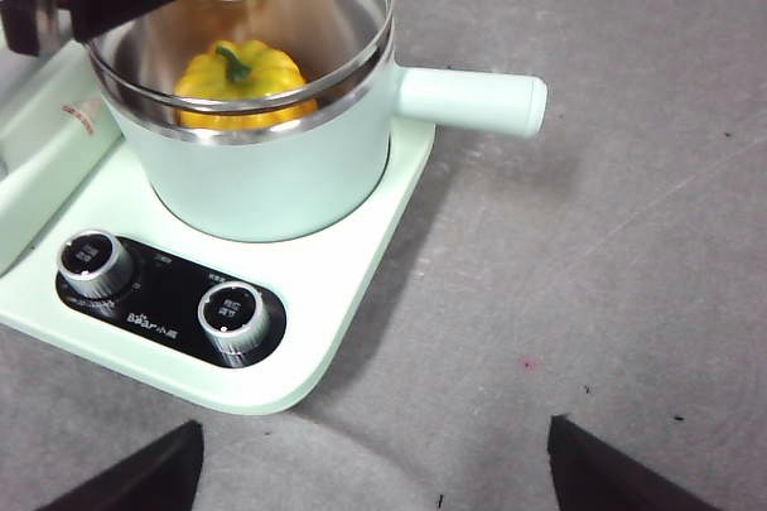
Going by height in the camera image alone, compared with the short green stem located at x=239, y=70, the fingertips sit lower.
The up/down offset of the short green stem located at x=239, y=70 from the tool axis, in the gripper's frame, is 0.077 m up.
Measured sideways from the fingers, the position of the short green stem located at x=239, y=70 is 0.076 m to the left.
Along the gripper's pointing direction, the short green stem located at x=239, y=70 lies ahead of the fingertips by 0.243 m.
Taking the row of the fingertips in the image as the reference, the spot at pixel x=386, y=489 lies below it.
